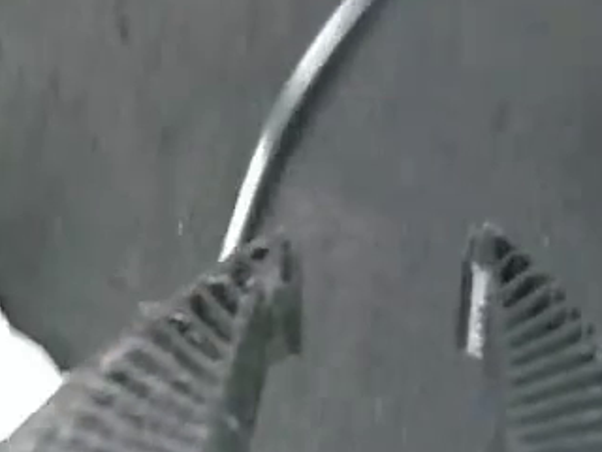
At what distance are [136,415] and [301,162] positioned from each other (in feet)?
0.43

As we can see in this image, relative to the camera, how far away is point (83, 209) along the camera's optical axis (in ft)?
0.75

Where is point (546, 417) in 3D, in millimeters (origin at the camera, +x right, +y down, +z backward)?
(27, 21, -94)

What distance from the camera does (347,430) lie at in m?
0.23

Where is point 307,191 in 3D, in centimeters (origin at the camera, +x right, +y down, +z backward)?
(0.2, -0.9, -22.1)

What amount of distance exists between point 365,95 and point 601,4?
0.06 m

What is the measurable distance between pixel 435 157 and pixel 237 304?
11.2cm

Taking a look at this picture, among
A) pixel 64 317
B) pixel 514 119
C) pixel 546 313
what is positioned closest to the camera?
pixel 546 313

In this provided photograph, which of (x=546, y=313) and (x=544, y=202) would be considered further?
(x=544, y=202)

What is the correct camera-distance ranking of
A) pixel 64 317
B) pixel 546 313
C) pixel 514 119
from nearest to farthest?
pixel 546 313 < pixel 514 119 < pixel 64 317

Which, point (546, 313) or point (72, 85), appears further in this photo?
point (72, 85)

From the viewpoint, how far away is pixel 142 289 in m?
0.23

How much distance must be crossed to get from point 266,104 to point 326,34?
0.02 metres

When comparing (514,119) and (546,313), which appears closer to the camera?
(546,313)

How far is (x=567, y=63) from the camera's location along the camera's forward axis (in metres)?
0.21

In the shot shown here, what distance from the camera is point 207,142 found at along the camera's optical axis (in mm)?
222

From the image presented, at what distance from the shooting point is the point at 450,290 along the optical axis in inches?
8.68

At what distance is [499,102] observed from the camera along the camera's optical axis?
213 mm

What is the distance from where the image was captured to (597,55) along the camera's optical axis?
0.684 ft

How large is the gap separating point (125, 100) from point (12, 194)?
39 millimetres

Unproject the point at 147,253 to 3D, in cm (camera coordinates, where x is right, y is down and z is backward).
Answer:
(-4.0, 0.7, -22.8)

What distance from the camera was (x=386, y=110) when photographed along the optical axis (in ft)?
0.71

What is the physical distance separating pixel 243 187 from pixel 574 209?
8.5 centimetres
